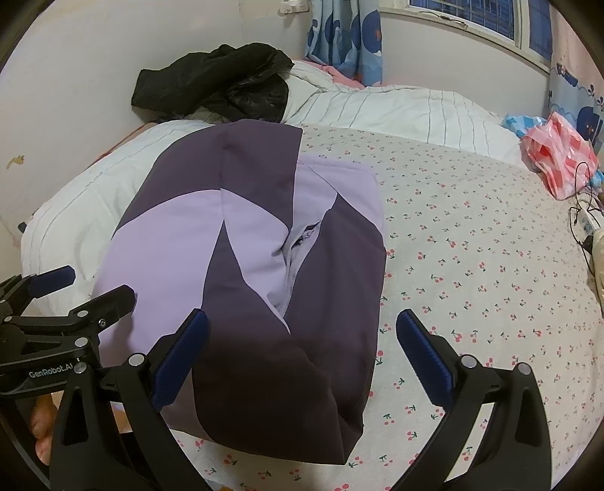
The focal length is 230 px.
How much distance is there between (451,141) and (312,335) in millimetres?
633

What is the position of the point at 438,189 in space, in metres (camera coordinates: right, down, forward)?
(0.256, -0.106, 0.369)

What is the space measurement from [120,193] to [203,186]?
10.87 inches

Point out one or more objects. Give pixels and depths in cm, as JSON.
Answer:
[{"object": "bed", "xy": [472, 264], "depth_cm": 26.7}, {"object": "zip", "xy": [296, 260], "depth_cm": 18.3}]

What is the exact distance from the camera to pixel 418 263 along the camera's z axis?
0.281 meters

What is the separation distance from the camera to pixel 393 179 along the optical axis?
0.395 m

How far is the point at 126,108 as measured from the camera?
450mm

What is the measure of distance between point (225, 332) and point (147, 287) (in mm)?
66

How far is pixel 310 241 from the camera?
0.196 meters

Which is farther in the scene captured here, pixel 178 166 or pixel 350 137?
pixel 350 137

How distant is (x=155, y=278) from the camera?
0.440 ft

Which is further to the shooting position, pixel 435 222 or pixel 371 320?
pixel 435 222

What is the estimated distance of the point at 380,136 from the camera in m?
0.501

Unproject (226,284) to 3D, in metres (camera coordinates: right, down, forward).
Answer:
(-0.047, 0.024, 0.137)

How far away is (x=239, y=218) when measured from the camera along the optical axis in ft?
0.537

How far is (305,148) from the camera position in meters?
0.483

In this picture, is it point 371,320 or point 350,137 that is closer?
point 371,320

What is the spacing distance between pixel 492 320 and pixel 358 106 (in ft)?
2.111
